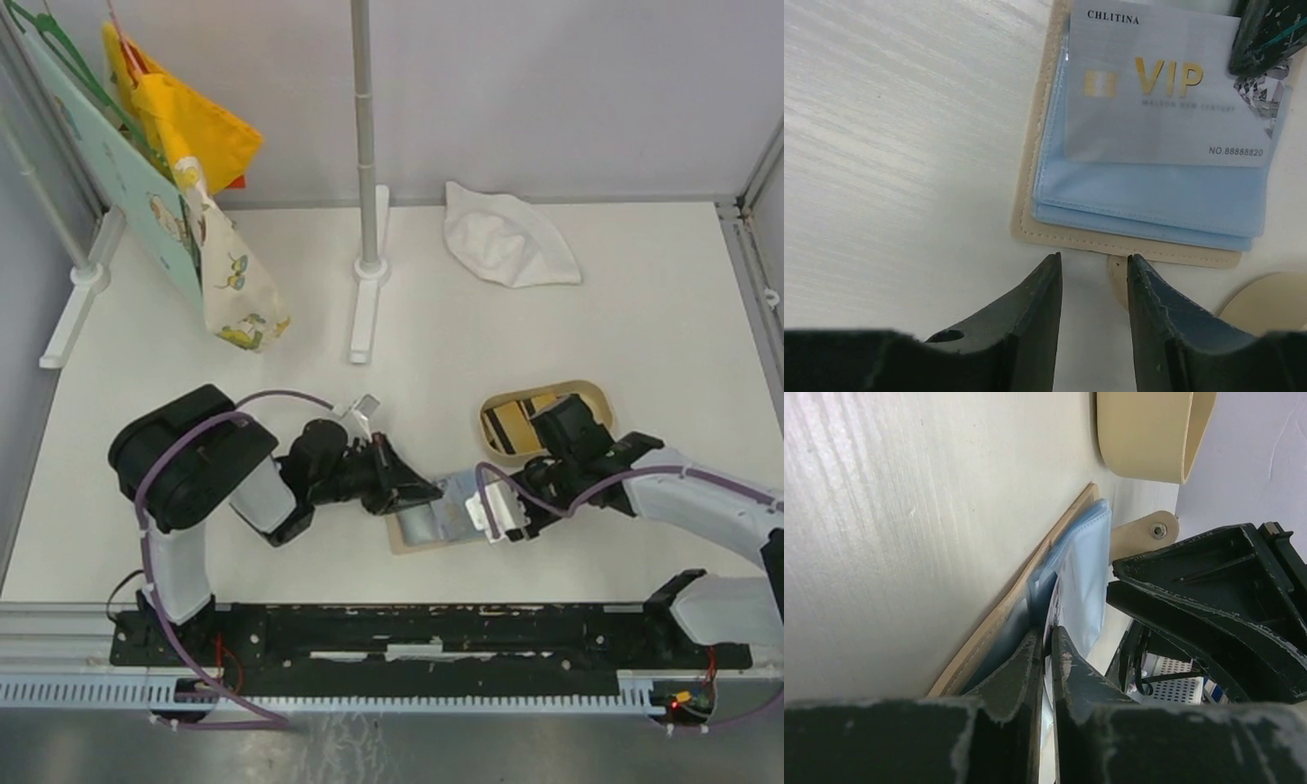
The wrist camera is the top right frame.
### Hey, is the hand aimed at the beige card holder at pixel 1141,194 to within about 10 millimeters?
No

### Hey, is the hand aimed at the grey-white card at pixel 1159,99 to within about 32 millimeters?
No

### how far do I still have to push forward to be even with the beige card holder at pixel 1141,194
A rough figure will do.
Around 2 centimeters

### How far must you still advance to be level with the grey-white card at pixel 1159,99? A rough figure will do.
Around 4 centimeters

